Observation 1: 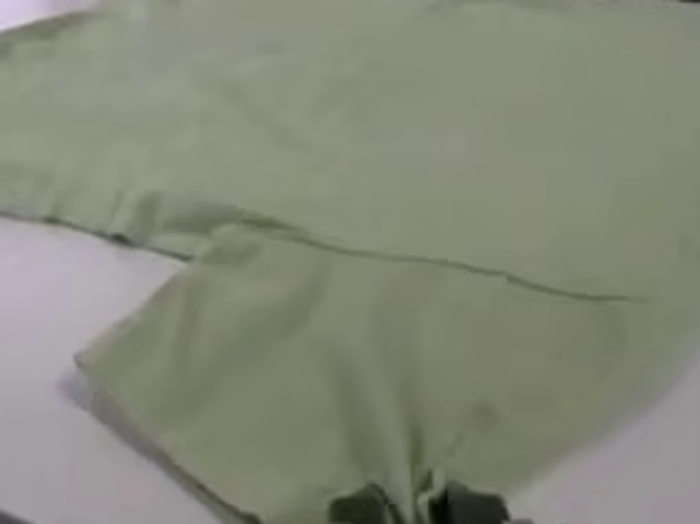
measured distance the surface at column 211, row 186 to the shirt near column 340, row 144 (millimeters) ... 76
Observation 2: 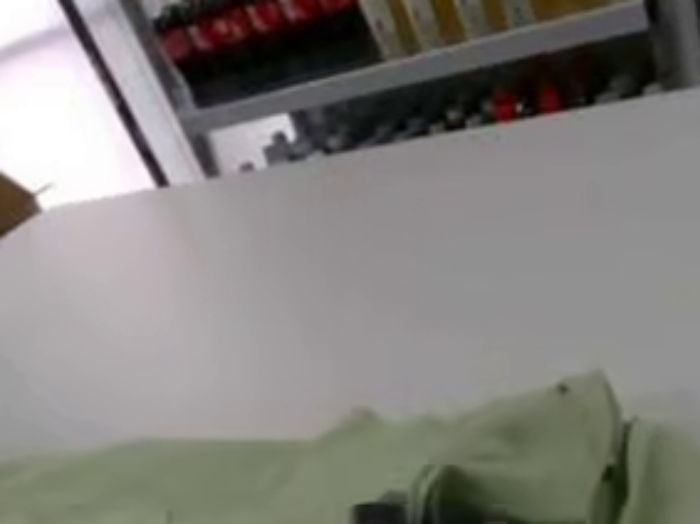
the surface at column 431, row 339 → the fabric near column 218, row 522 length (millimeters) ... 145
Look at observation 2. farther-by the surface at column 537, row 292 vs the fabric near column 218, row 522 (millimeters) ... 87
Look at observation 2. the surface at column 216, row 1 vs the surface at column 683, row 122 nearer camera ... surface at column 683, row 122
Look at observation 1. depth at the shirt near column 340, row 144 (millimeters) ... 450
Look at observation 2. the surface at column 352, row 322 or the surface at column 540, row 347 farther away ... surface at column 352, row 322
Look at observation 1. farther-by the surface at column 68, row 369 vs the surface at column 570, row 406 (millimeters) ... 42
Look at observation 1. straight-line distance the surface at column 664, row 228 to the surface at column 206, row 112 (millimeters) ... 277
